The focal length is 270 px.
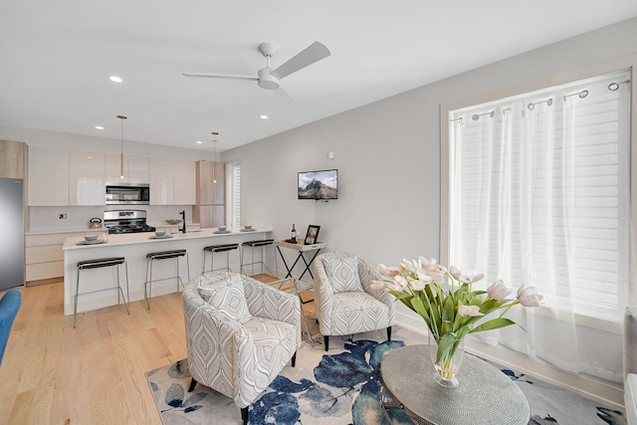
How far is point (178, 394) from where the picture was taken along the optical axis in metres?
2.07

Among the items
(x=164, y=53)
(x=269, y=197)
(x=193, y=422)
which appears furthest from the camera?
(x=269, y=197)

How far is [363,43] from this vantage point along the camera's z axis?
7.19 feet

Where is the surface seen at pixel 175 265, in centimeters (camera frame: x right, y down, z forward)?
(-231, 85, 438)

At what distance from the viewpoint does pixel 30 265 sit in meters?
4.50

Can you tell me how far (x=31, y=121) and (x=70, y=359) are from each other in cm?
402

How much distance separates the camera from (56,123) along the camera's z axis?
441 centimetres

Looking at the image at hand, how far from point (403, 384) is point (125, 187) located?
246 inches

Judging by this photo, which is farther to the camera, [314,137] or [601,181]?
[314,137]

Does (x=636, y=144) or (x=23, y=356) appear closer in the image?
(x=636, y=144)

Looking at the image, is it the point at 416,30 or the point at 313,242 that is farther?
the point at 313,242

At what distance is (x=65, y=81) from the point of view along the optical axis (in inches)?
112

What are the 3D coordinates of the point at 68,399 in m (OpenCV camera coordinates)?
(-1.86, 1.39, 2.01)

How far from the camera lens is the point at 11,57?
2375 mm

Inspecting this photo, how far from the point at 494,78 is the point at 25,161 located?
686 cm

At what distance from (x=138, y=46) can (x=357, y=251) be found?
10.3ft

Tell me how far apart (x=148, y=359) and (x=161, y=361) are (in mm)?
141

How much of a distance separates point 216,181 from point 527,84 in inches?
239

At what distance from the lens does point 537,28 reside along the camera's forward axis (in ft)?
6.58

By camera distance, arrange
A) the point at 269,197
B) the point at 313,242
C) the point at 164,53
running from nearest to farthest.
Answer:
the point at 164,53, the point at 313,242, the point at 269,197

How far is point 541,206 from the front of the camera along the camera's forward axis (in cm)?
228

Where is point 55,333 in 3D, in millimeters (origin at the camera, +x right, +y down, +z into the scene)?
(-2903, 1339, 2977)

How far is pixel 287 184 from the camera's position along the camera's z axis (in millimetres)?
4898
